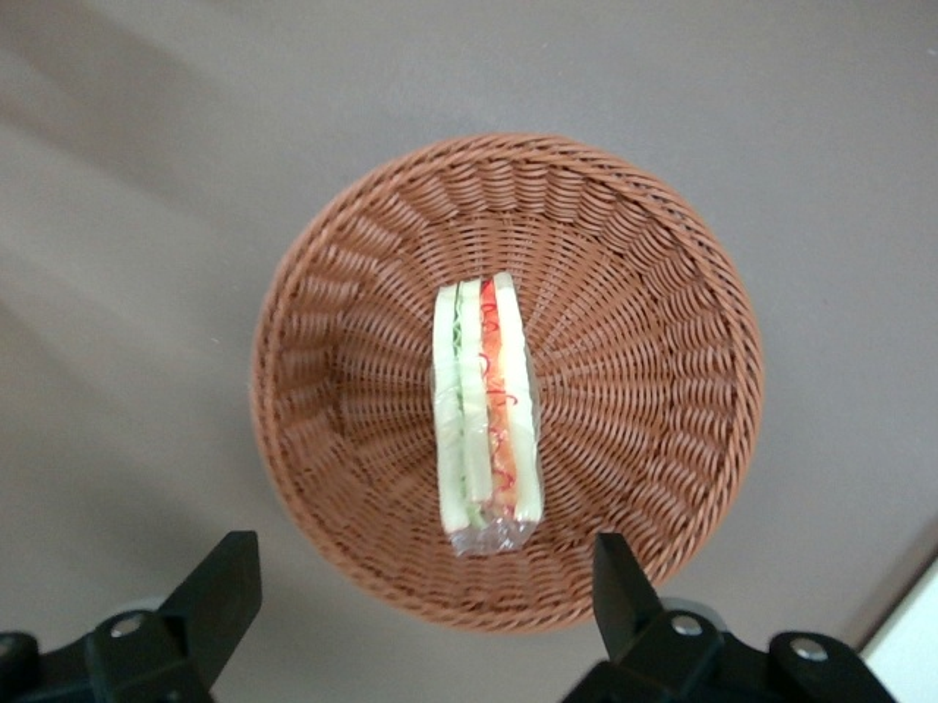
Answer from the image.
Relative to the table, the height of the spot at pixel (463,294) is 4.1 cm.
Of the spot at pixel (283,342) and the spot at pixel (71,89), the spot at pixel (71,89) is lower.
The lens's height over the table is 37.3 cm.
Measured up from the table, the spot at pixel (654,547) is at 5.0 cm.
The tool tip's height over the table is 21.9 cm.
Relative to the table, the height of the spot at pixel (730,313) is 6.1 cm.
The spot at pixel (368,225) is 3.9 cm above the table.
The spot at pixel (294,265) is 5.0 cm above the table.
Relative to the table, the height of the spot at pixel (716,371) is 4.4 cm.
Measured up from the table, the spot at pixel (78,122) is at 0.0 cm.
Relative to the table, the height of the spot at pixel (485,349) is 7.1 cm.
